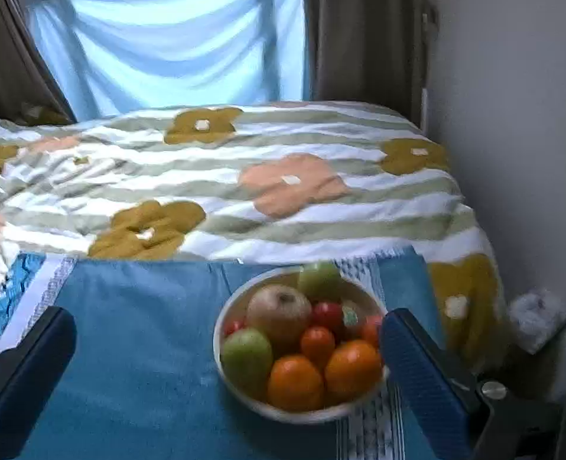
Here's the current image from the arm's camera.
[request] How far does the camera sit from the cream bowl? Use a full sentence.
[reply] The estimated depth of the cream bowl from the camera is 0.341m.
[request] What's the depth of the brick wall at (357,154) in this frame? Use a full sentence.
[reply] There isn't a brick wall in this view.
[request] What distance separates pixel (414,281) from the camera? Use a full sentence.
[reply] The camera depth at pixel (414,281) is 0.472m.
